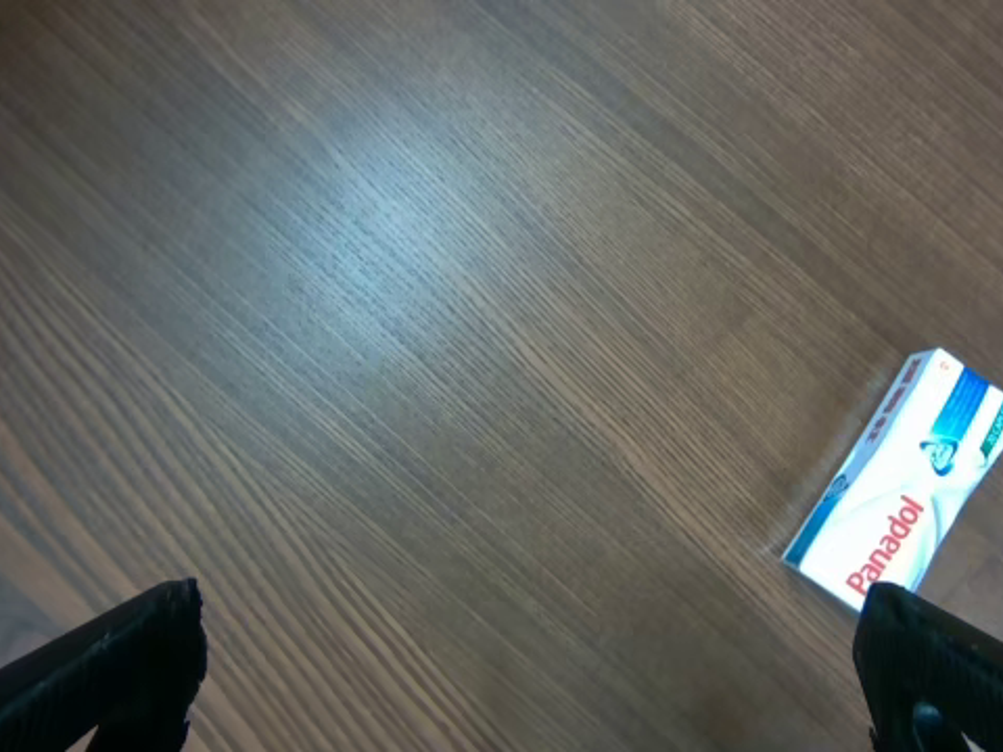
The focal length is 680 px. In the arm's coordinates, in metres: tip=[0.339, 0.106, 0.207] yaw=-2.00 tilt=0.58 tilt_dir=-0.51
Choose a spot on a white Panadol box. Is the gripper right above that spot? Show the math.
White Panadol box: pixel (947, 418)
Spot straight below the gripper: (505, 506)
Error right in the image ~ 0.196 m
Error up in the image ~ 0.040 m
Image right, in the arm's axes = (cos(yaw), sin(yaw)) = (cos(-2.00), sin(-2.00)) = (-0.416, -0.909)
Image up, in the arm's axes = (-sin(yaw), cos(yaw)) = (0.909, -0.416)
Move = error right * image right + error up * image up = 0.196 * (-0.416, -0.909) + 0.040 * (0.909, -0.416) = (-0.045, -0.195) m
New position = tip + move = (0.339, 0.106) + (-0.045, -0.195) = (0.294, -0.089) m
Length of the move = sqrt((-0.045)**2 + (-0.195)**2) = 0.200 m
Lined up (within 0.02 m)? 0.200 >= 0.02, so no
